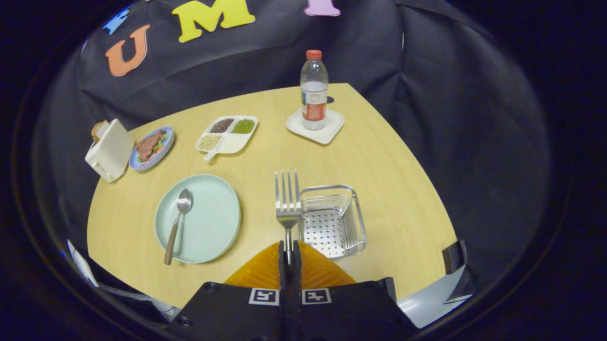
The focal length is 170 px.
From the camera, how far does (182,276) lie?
19.4cm

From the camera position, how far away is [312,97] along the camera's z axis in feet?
1.149

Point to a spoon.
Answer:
[177, 222]

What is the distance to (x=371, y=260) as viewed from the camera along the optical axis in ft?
0.744

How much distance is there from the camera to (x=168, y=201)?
0.933 ft

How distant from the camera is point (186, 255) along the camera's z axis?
221mm

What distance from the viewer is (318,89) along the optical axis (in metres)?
0.332

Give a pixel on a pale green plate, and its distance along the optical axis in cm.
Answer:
(214,221), 27.8 cm

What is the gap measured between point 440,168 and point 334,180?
2.499ft

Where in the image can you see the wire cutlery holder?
(357, 221)

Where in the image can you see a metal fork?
(288, 201)

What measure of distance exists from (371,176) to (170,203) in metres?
0.436

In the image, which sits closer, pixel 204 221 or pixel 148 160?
pixel 204 221

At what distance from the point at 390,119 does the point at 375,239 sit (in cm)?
94.9

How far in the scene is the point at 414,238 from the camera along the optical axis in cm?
24.3

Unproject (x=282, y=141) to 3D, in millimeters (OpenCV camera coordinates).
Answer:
(-52, -82, 422)

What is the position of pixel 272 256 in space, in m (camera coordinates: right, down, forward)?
(-0.022, 0.073, 0.110)

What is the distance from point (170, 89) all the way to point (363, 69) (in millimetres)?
961

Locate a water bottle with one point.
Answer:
[313, 90]

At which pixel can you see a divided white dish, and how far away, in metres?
(227, 134), 0.426 metres

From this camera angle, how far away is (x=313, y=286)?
0.074m

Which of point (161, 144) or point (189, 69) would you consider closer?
point (161, 144)

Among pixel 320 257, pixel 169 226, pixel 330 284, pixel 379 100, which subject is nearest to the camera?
pixel 330 284
